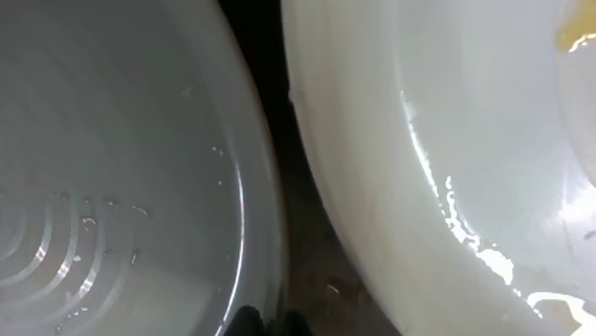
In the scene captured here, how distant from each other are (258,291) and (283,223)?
0.019 m

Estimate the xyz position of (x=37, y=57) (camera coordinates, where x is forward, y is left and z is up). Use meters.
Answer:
(0.094, 0.056, 0.024)

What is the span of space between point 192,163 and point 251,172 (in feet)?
0.043

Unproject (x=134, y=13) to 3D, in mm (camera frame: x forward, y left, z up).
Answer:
(87, 32, 30)

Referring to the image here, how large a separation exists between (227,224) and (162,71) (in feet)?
0.117

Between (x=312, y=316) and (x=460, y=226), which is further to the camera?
(x=312, y=316)

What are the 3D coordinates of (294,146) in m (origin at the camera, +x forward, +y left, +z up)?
(0.093, 0.001, 0.004)

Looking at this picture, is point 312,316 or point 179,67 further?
point 312,316

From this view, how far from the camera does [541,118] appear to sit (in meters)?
0.078

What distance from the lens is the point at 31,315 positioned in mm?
123

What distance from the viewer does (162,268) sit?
0.109 metres

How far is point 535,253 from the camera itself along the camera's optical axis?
0.088 metres

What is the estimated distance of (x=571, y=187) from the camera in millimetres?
82

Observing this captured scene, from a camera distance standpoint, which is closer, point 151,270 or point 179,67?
point 179,67

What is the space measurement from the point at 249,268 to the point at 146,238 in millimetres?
25

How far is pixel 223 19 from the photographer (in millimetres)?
85

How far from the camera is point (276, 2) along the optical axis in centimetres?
8.3

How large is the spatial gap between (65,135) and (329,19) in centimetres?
6.4

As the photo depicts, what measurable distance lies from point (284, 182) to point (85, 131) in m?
0.045

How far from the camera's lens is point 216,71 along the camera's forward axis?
89 mm

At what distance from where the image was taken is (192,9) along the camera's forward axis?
8.5cm
